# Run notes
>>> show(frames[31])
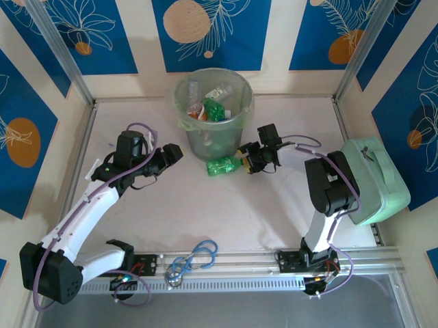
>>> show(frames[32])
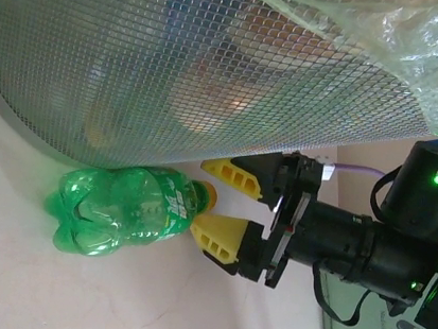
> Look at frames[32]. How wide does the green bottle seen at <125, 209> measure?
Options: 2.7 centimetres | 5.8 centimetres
5.8 centimetres
